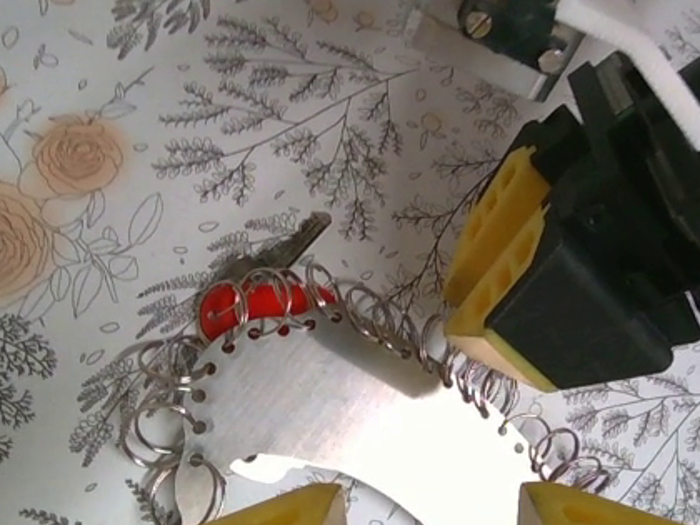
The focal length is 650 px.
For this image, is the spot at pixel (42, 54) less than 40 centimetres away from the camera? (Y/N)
Y
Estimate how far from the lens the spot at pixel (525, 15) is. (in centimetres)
I'd say 14.0 centimetres.
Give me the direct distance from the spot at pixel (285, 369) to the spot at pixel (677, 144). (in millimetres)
They're about 143 millimetres apart.
